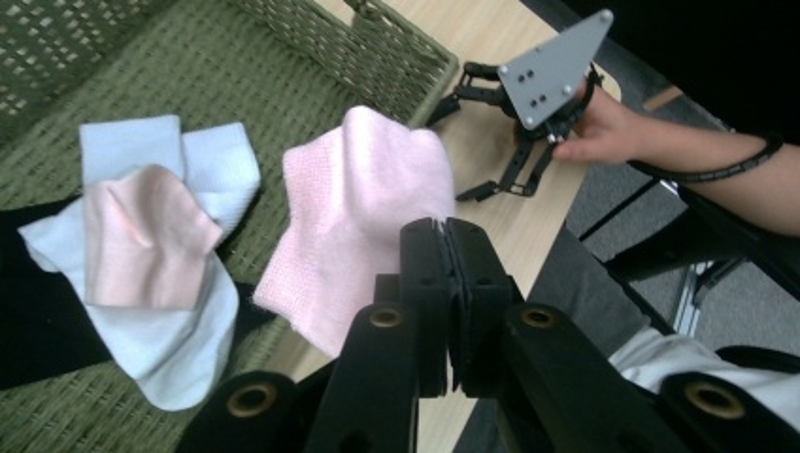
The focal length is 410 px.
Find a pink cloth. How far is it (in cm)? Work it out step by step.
Location: (153, 234)
Edge pixels: (152, 167), (152, 306)
Apparent size = 306 - 167 = 139 px
Actual size: about 9.0 cm
Distance = focal length * actual size / apparent size = 410 * 9.0 / 139 = 26.5 cm
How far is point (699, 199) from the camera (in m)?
0.457
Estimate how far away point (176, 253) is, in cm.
27.1
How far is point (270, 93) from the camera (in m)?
0.369
